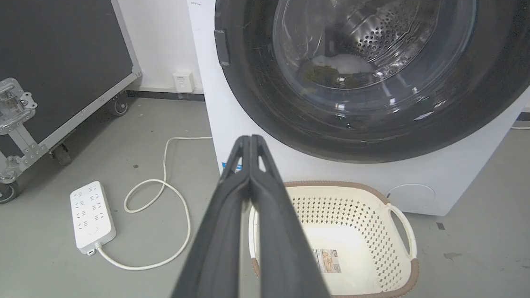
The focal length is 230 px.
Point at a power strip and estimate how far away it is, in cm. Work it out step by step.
Position in the image: (92, 219)
Edge pixels: (73, 224), (109, 213)
Size in pixels = √((109 - 73)² + (224 - 213)²) = 38 px
Physical size ≈ 10.4 cm
Depth = focal length · physical size / size in pixels = 230 · 10.4 / 38 = 62.9 cm
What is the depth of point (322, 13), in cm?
39.7
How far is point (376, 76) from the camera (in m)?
0.437
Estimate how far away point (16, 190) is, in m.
0.768
